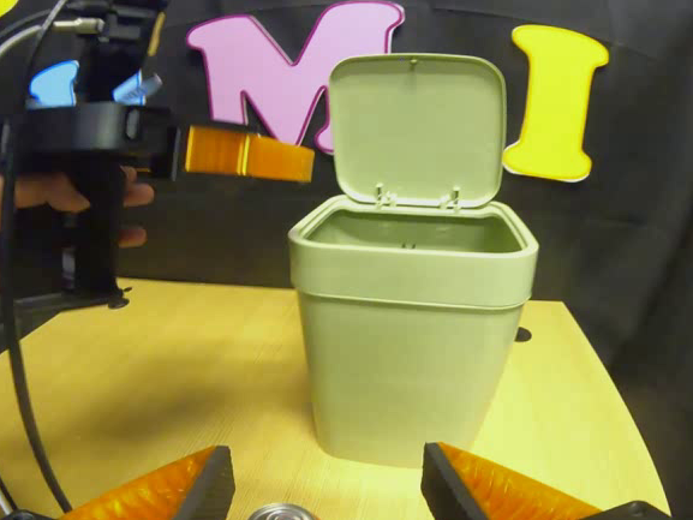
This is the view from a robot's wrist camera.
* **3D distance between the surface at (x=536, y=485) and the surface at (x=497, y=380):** 0.207 metres
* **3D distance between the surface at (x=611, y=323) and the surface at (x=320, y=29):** 0.827 metres
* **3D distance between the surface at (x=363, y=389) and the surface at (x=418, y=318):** 0.099 metres
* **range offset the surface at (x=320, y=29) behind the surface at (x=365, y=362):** 0.179 metres
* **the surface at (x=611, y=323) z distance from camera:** 0.673 metres
